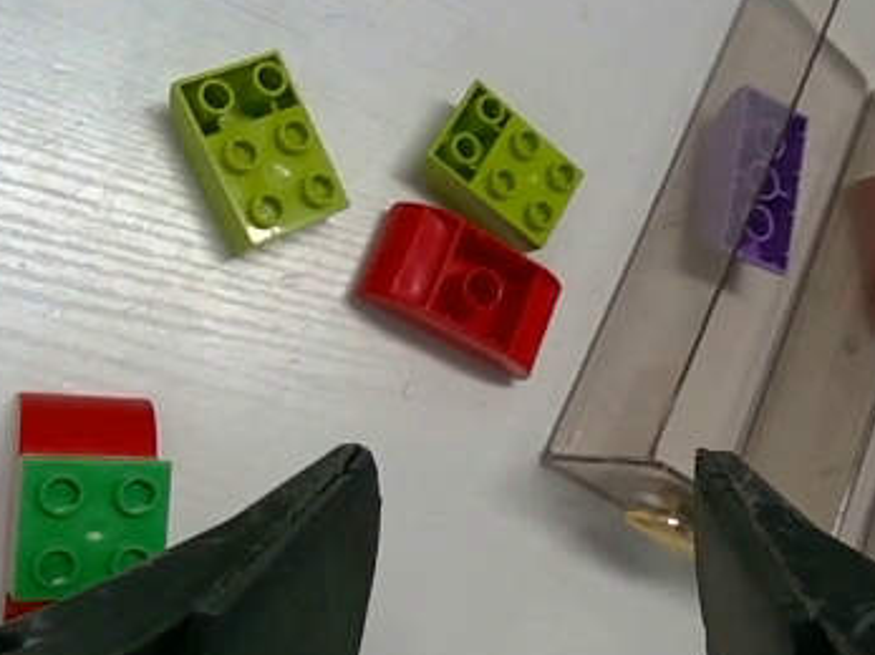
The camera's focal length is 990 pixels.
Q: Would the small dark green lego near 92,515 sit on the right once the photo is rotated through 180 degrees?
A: Yes.
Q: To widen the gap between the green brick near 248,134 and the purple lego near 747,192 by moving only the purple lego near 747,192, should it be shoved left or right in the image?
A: Right.
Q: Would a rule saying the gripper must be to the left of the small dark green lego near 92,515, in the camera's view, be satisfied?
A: No.
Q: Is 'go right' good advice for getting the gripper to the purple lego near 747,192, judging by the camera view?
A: Yes.
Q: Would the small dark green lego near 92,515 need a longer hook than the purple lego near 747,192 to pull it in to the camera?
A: No.
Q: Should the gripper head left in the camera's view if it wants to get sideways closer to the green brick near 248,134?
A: Yes.
